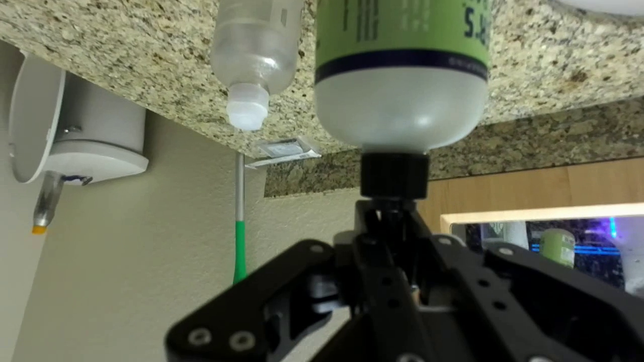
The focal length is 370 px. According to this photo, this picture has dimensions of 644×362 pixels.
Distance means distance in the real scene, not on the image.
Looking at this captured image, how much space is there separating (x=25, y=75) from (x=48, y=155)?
0.297m

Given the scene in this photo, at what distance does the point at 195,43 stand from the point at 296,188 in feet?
1.223

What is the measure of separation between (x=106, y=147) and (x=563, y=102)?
104.9 centimetres

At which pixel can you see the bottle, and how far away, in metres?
(402, 95), 0.120 metres

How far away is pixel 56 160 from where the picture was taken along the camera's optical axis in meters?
1.059

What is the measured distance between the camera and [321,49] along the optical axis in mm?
134

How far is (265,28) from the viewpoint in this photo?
233 mm

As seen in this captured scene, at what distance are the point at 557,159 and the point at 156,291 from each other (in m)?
0.906

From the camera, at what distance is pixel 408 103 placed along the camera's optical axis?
121mm

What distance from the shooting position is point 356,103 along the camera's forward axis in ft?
0.412

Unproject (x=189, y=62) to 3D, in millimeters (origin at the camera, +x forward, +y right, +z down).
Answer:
(461, -165, -151)

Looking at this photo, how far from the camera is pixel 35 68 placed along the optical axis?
108.1cm

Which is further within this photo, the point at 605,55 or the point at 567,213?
the point at 567,213

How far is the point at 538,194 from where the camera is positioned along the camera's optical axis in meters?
0.492

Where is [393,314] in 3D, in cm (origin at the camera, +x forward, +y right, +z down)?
(8.3, 1.6, 3.0)

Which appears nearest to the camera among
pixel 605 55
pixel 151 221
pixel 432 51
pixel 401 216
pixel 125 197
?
pixel 432 51

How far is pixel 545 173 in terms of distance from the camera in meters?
0.496

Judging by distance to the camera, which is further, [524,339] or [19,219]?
[19,219]
